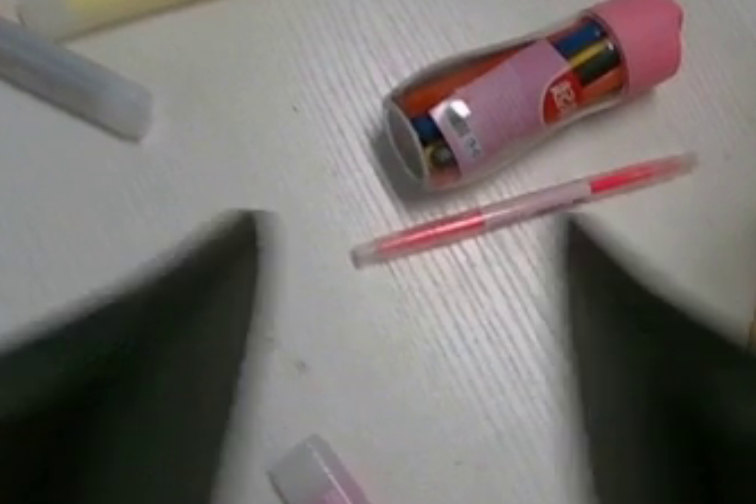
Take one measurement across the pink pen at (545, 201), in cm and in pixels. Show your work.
Actual size ≈ 15.6 cm
Edge pixels: (351, 258), (695, 158)
Size in the image = √((695 - 351)² + (258 - 158)²) = 358 px
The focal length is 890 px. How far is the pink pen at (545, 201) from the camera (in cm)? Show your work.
Distance = focal length × actual size / size in the image = 890 × 15.6 / 358 = 38.8 cm
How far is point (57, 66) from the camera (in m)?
0.350
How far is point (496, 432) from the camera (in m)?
0.349
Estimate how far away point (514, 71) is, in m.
0.346
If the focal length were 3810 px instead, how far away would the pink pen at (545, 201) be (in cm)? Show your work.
Distance = focal length × actual size / size in the image = 3810 × 15.6 / 358 = 166.0 cm
